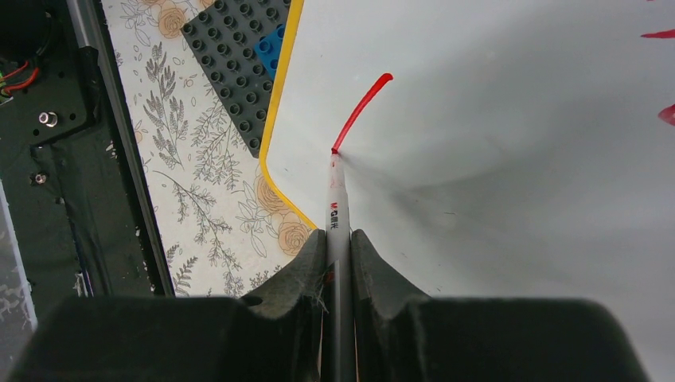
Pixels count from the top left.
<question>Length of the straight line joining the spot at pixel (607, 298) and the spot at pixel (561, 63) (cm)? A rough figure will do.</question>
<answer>9 cm</answer>
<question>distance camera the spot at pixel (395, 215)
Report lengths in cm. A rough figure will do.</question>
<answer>19 cm</answer>
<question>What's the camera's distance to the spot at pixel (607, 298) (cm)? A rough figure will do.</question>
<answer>13 cm</answer>
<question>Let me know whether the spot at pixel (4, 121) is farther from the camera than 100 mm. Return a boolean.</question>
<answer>True</answer>
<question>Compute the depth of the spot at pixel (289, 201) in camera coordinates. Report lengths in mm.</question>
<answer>242 mm</answer>
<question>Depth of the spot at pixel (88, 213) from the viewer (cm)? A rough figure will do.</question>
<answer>30 cm</answer>
